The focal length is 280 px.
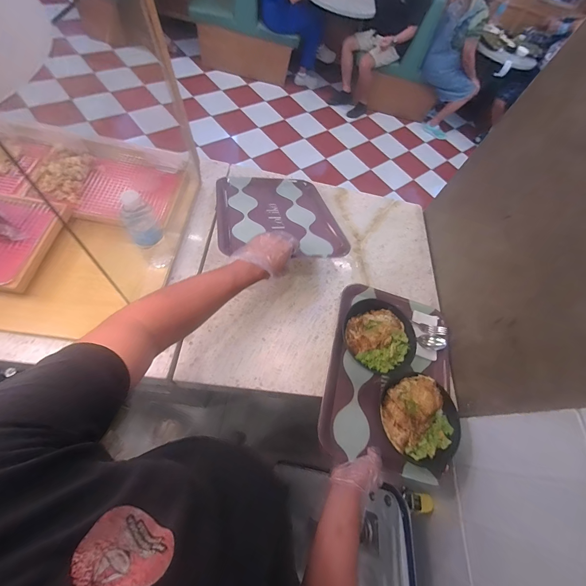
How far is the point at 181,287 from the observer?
43.1 cm

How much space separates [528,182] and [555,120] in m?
0.119

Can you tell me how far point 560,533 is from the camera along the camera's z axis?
449mm

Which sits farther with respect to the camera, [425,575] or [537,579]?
[425,575]

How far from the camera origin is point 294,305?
0.736 meters

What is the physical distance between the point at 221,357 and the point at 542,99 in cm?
90.7

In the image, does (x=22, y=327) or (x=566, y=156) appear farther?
(x=22, y=327)

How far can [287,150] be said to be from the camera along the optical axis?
256.4 cm

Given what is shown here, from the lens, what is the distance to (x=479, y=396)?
2.112 ft

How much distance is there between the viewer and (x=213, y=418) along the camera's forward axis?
1.422 m

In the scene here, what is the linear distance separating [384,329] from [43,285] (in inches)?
30.47

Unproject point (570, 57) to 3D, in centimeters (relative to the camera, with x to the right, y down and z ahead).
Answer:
(55.1, -46.6, 55.2)

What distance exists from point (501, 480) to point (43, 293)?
40.64 inches

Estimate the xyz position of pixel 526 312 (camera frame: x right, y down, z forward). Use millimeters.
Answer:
(476, 39, 567)

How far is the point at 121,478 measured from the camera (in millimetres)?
228

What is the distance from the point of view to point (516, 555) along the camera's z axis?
508 millimetres

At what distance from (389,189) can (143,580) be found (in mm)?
2766

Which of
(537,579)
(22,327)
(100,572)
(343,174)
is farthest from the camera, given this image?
(343,174)

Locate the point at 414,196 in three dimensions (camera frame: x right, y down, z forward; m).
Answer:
(1.069, -0.850, 2.456)

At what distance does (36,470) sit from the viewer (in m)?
0.187

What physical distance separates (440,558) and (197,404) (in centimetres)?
112.9

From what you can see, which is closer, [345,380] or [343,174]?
[345,380]

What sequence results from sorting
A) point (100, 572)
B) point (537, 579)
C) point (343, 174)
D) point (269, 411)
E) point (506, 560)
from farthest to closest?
point (343, 174) → point (269, 411) → point (506, 560) → point (537, 579) → point (100, 572)
